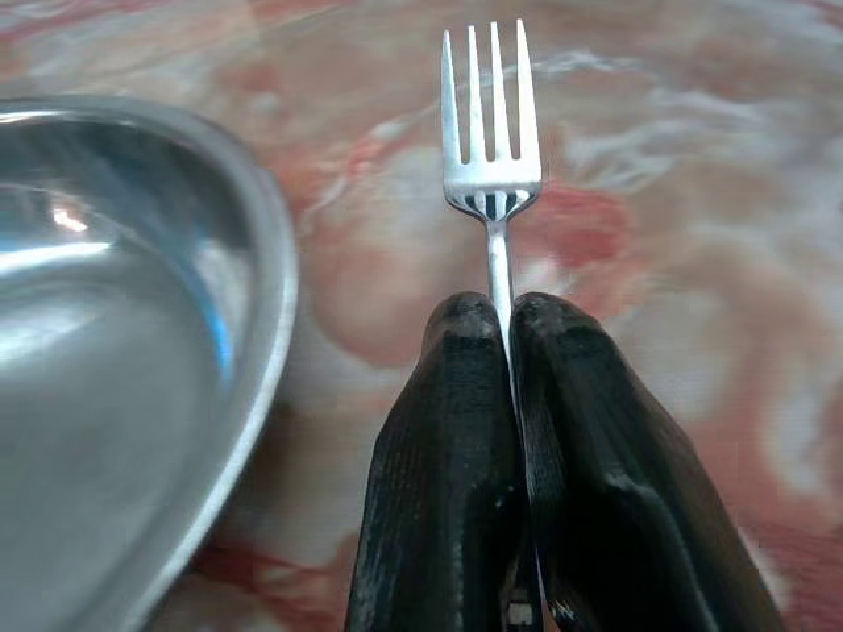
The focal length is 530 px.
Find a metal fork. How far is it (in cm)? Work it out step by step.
Position in the image: (490, 190)
Edges: (447, 200), (536, 196)
Span in the image = √((536 - 447)² + (200 - 196)²) = 89 px
Actual span ≈ 2.1 cm
Depth = focal length × actual span / span in the image = 530 × 2.1 / 89 = 12.5 cm
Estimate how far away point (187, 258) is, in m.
0.143
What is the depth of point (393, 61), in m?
0.261
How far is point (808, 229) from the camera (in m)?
0.166
